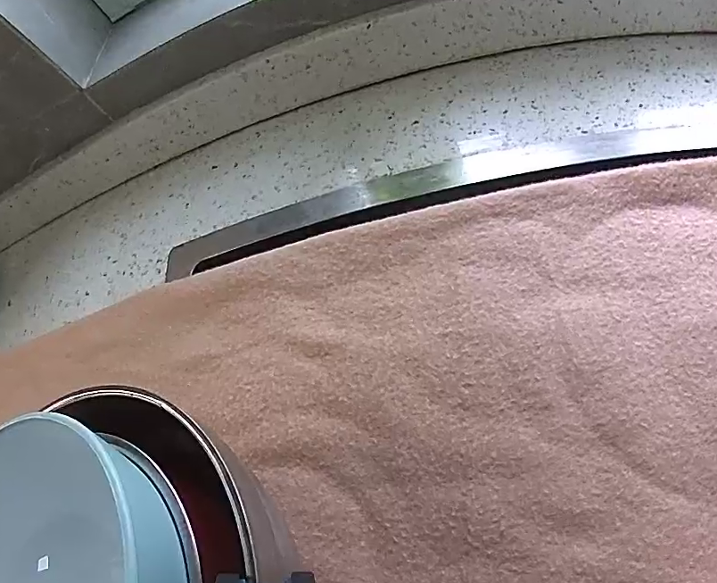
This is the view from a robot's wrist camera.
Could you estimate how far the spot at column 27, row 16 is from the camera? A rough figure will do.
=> About 30 centimetres from the camera.
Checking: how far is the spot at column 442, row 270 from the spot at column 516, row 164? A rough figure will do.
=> That's roughly 10 centimetres.
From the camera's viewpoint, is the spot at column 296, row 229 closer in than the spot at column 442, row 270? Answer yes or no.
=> No
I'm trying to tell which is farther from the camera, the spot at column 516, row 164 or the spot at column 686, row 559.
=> The spot at column 516, row 164, I'd say.
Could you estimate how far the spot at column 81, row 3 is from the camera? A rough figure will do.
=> Estimated at 37 centimetres.
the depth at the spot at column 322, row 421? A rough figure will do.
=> 20 centimetres, roughly.
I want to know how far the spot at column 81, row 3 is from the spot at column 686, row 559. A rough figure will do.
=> Just about 51 centimetres.
